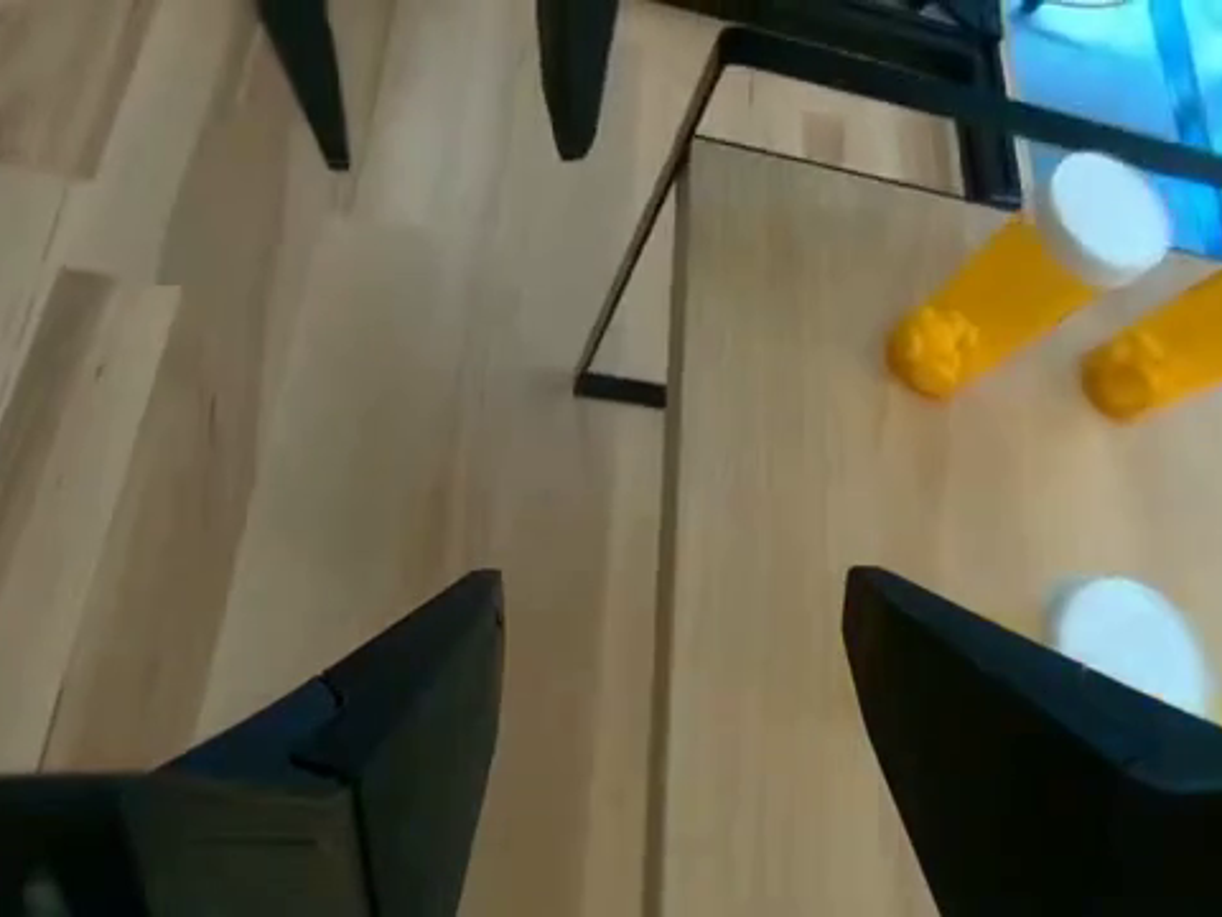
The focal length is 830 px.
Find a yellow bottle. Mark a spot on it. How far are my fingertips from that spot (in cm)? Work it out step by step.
Where the fingertips would meet: at (690, 600), depth: about 10.9 cm
Yellow bottle: at (1078, 250), depth: about 15.3 cm
Forward = object depth - fingertip depth = 15.3 - 10.9 = 4.4 cm
Right of the fingertips: about 7.7 cm
Down from the fingertips: about -5.7 cm
Straight-line distance = sqrt(forward^2 + right^2 + down^2) = sqrt(4.4^2 + 7.7^2 + (-5.7)^2) = 10.5 cm
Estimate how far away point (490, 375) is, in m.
0.34
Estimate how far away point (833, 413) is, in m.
0.20
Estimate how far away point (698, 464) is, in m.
0.18
